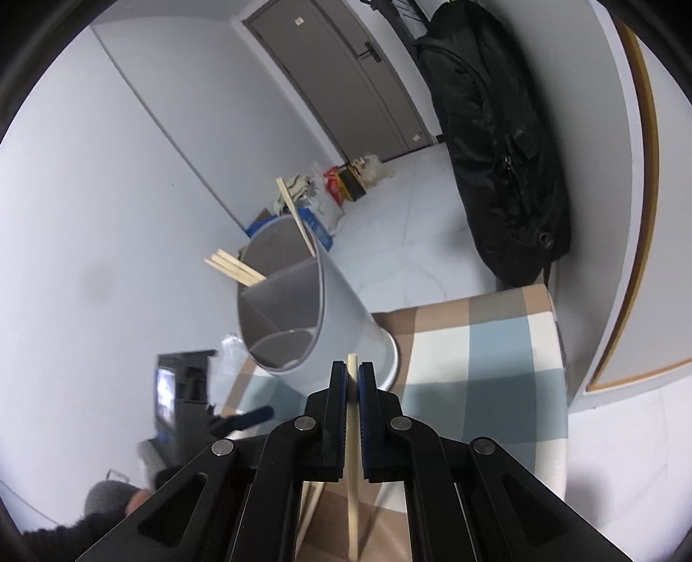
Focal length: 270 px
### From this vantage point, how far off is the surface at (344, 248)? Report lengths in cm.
144.2

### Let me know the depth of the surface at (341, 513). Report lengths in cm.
17.0

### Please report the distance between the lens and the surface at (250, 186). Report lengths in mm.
1472

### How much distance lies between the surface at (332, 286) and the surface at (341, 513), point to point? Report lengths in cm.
20.4

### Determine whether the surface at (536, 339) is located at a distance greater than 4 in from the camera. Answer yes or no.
yes

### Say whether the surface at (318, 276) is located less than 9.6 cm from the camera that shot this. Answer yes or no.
no

